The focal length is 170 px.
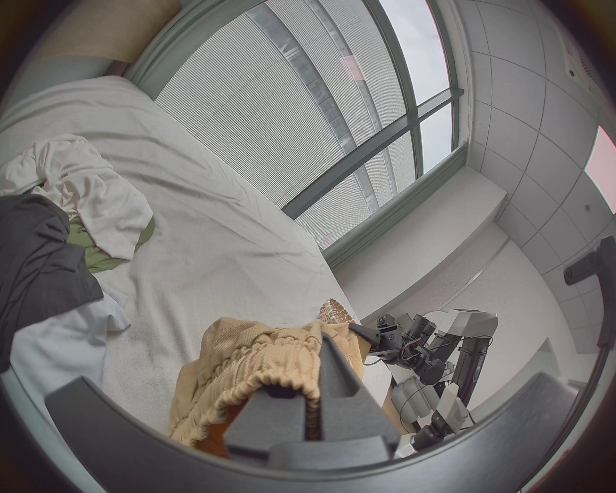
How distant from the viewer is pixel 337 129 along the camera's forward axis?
119.6cm

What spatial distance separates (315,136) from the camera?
3.863ft

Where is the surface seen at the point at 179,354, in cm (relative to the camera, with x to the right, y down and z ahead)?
(-19.3, 16.3, 18.3)

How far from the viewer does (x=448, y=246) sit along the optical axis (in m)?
1.685

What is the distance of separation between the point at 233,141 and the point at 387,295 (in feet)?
7.153

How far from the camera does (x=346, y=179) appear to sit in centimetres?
149.0

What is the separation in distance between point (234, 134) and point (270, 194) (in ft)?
1.896

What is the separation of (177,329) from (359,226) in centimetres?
192.3

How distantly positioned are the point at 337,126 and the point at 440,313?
270.6 cm

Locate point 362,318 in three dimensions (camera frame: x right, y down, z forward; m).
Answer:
(0.685, 0.896, 1.914)

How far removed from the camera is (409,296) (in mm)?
2243

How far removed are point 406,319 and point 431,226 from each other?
1.279 m

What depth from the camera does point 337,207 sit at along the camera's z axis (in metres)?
1.699

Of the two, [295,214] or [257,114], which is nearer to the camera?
[257,114]

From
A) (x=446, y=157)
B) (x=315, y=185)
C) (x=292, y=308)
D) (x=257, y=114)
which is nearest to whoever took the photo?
(x=292, y=308)

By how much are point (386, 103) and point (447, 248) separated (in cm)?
176.6

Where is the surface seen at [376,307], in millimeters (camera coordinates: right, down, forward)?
(850, 751, 1884)

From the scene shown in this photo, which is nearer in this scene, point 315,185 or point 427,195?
point 315,185

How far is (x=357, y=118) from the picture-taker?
1177 millimetres

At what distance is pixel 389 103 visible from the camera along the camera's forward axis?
44.85 inches

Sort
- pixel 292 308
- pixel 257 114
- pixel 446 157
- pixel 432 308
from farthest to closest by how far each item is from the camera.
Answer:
pixel 432 308
pixel 446 157
pixel 257 114
pixel 292 308

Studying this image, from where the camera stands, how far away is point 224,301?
0.330 metres

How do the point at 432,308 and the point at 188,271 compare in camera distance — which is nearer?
the point at 188,271
